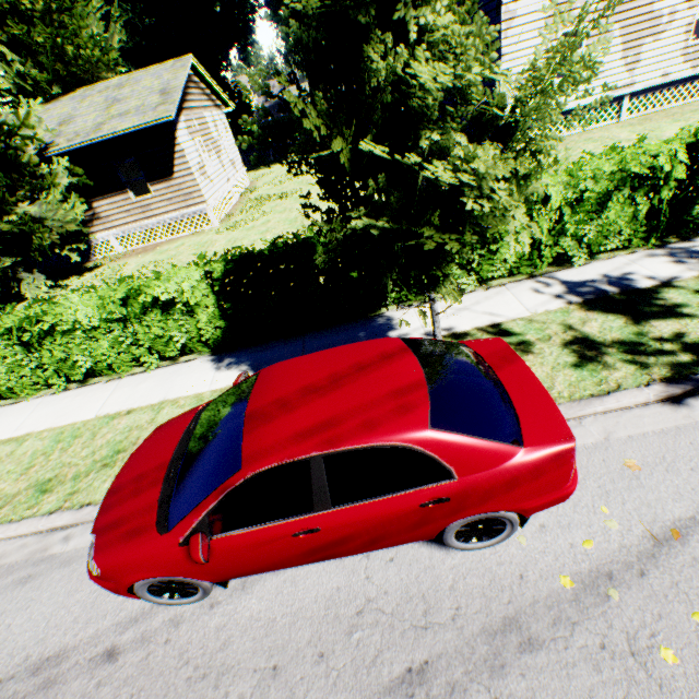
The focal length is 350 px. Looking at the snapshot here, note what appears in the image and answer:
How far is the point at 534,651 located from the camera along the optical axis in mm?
2736

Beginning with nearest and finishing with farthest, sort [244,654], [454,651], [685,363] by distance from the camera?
[454,651], [244,654], [685,363]

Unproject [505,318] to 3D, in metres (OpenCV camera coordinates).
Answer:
(2.65, -0.53, 5.95)

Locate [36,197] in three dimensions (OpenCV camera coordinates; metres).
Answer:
(-11.81, -5.75, 13.20)

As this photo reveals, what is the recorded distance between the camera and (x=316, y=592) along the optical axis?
135 inches

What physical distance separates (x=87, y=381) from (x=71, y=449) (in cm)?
220

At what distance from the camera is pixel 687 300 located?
525 cm

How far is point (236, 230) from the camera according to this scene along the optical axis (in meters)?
15.2

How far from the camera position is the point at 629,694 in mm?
2455

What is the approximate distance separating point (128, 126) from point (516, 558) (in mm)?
17657

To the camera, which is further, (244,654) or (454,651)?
(244,654)

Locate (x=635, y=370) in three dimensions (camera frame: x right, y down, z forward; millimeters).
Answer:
(3655, 273, 4473)

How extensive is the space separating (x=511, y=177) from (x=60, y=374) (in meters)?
9.01

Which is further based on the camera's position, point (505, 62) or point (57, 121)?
point (57, 121)

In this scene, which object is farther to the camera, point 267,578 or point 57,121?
point 57,121

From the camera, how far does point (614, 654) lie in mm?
2621

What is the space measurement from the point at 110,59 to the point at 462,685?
84.5ft

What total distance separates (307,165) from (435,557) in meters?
4.03

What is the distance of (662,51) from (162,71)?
21037 mm

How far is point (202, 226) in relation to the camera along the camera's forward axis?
17344 millimetres

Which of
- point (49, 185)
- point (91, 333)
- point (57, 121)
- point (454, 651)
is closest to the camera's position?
point (454, 651)

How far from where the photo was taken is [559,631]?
279cm

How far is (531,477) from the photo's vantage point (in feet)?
9.24
